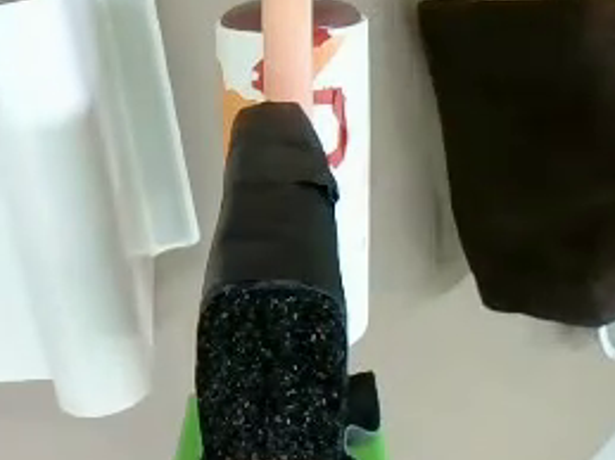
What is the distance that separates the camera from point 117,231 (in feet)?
0.680

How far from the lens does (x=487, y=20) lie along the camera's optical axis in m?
0.379

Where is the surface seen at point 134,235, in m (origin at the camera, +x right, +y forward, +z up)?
(-0.044, 0.217, -0.002)

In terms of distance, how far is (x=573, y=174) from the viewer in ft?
1.252

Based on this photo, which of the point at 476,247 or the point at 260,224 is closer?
the point at 260,224

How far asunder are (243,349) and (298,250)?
1.8 cm

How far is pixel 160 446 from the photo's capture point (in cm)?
34.3

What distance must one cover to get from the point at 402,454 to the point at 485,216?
0.461ft

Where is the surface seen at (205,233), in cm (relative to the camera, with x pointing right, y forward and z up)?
(-4.0, 33.8, -0.2)

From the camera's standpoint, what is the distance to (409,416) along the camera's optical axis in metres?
0.462

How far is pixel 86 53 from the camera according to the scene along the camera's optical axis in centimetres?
19.1

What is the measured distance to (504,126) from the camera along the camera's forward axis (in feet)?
1.305

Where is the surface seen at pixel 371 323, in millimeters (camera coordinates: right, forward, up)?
(32, 424, -46)

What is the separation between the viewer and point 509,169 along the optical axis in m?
0.406

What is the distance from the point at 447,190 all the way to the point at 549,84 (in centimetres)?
9.7

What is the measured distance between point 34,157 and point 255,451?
4.22 inches

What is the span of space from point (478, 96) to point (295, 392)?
31.4 centimetres

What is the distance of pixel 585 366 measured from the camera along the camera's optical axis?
614 mm

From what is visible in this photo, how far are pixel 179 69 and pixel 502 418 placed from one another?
13.15 inches
